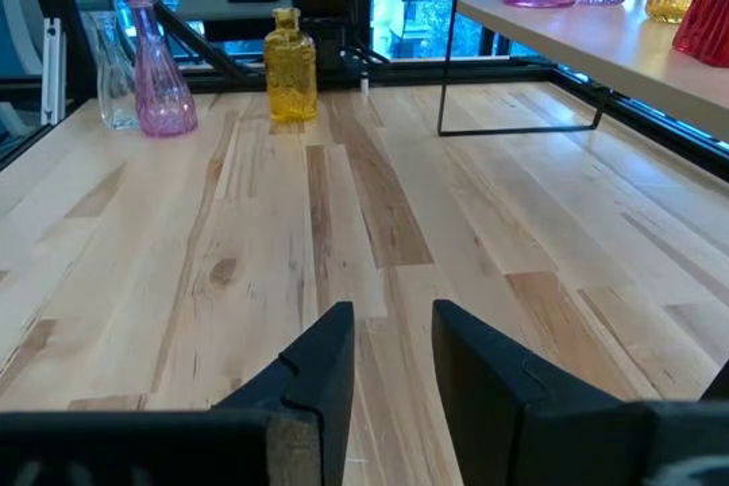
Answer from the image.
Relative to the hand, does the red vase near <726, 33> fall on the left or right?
For the red vase near <726, 33>, it's right.

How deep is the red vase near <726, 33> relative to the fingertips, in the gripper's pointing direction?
I'd say 0.140 m.

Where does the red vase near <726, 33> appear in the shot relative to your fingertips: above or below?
In the shot, the red vase near <726, 33> is above the fingertips.

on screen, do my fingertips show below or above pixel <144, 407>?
The fingertips appear above pixel <144, 407> in the 2D image.

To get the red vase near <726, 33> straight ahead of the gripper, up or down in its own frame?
The gripper should go up.

